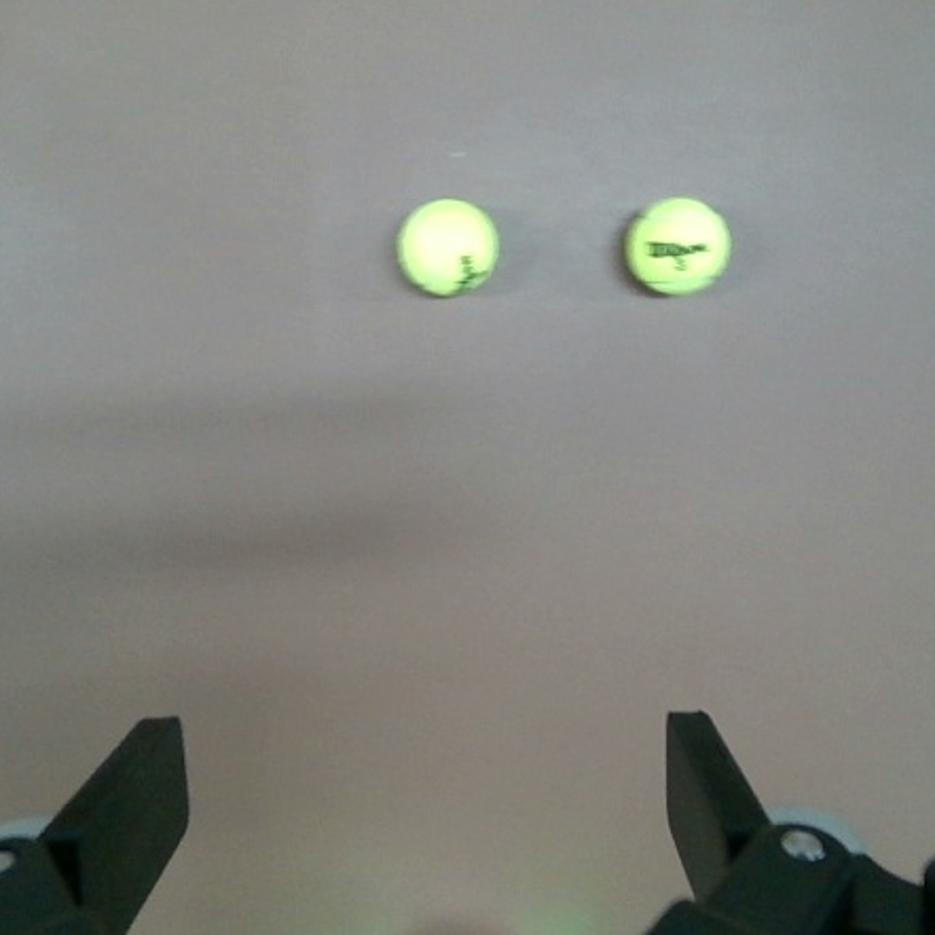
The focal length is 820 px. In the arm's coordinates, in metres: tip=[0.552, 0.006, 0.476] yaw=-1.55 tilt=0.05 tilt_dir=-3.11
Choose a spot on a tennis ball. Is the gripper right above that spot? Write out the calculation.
Tennis ball: pixel (449, 242)
Where the gripper would land: (460, 405)
Offset right in the image ≈ -0.005 m
Offset up in the image ≈ 0.122 m
Image right, in the arm's axes = (cos(yaw), sin(yaw)) = (cos(-1.55), sin(-1.55)) = (0.021, -1.000)
Image up, in the arm's axes = (-sin(yaw), cos(yaw)) = (1.000, 0.021)
Move = offset right × image right + offset up × image up = -0.005 × (0.021, -1.000) + 0.122 × (1.000, 0.021) = (0.122, 0.008) m
Target = tip + move = (0.552, 0.006) + (0.122, 0.008) = (0.674, 0.014) m
Length of the move = √(0.122² + 0.008²) = 0.122 m
Lined up (within 0.02 m)? 0.122 ≥ 0.02, so no
